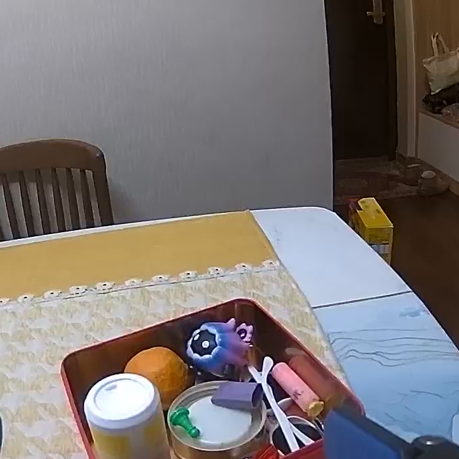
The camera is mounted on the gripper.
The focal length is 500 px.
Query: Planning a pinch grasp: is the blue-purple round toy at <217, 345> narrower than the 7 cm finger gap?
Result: Yes.
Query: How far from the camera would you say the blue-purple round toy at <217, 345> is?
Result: About 0.409 m.
